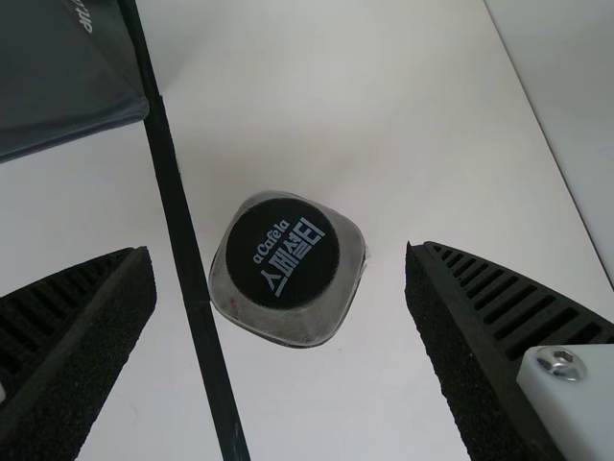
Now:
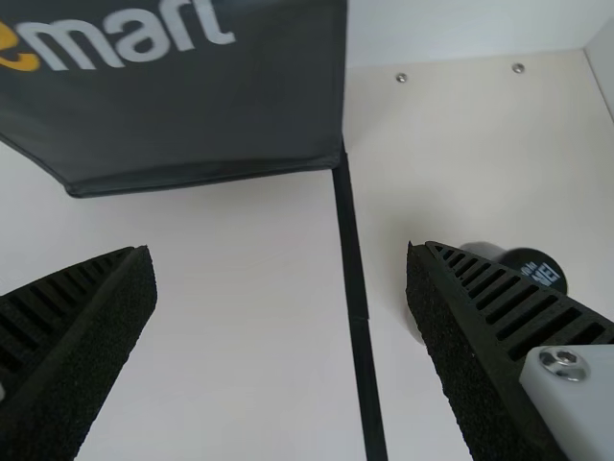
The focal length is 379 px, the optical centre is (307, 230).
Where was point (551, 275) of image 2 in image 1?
[312, 235]
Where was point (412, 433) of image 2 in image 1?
[275, 423]
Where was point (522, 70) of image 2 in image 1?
out of view
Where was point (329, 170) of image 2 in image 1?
[140, 121]
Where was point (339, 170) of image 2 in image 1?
[152, 119]
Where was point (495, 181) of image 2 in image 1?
[349, 101]
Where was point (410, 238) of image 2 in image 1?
[250, 190]
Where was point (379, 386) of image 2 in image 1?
[230, 377]
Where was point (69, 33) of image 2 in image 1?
out of view
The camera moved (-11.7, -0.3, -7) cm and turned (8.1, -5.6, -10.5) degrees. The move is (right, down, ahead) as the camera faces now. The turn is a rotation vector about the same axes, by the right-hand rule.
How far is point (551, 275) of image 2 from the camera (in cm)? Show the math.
In image 1: (312, 235)
Lens distortion: small
With the camera's turn undone = (312, 235) rotated by (-8.1, 5.6, 10.5) degrees = (343, 293)
Parallax in x = 343 − 551 = -208 px
Pixels from centre = 343 − 307 = 36 px
Depth = (focal length × move right − pixels from centre × move ahead) ÷ parallax = (379 × (-11.7) − 36 × (-7)) ÷ (-208) = (-4434.3 − (-252)) ÷ (-208) = -4182.3 ÷ (-208) = 20.1 cm
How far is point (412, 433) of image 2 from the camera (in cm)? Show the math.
In image 1: (275, 423)
Lens distortion: small
With the camera's turn undone = (275, 423) rotated by (-8.1, 5.6, 10.5) degrees = (268, 487)
Parallax in x = 268 − 412 = -144 px
Pixels from centre = 268 − 307 = -39 px
Depth = (focal length × move right − pixels from centre × move ahead) ÷ parallax = (379 × (-11.7) − (-39) × (-7)) ÷ (-144) = (-4434.3 − 273) ÷ (-144) = -4707.3 ÷ (-144) = 32.7 cm
